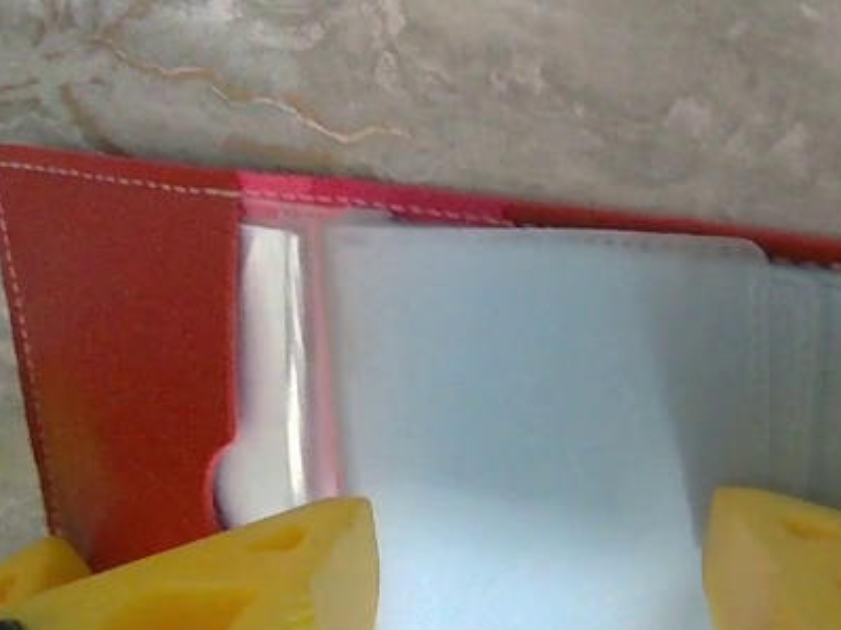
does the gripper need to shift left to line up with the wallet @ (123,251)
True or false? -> True.
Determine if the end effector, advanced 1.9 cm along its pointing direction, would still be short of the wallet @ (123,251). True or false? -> True.
